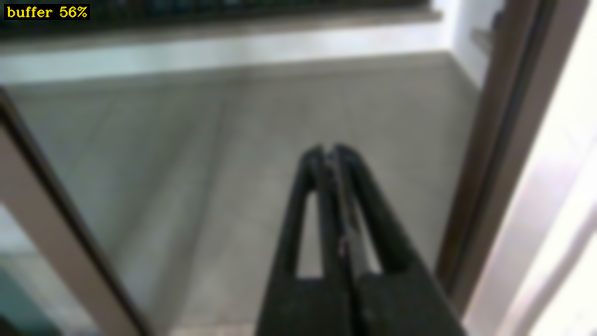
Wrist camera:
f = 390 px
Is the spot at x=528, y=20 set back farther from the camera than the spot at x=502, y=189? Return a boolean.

false

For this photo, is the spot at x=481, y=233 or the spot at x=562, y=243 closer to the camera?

spot at x=562, y=243

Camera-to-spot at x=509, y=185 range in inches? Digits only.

18.3

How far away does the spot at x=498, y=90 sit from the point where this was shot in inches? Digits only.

17.9

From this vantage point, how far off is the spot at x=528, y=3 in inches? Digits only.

15.0

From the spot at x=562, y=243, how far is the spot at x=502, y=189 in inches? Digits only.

3.5

